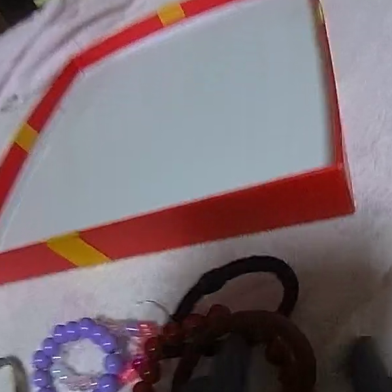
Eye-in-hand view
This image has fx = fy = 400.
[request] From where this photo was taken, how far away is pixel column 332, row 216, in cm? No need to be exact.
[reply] ~16 cm
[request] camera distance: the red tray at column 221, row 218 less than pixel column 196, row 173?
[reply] yes
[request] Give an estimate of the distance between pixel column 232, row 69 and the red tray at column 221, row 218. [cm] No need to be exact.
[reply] ~14 cm
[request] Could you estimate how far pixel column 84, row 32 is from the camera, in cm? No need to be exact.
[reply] ~57 cm
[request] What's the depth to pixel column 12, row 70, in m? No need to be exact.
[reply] ~0.60 m
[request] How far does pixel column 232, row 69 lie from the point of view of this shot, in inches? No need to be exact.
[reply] ~11 in
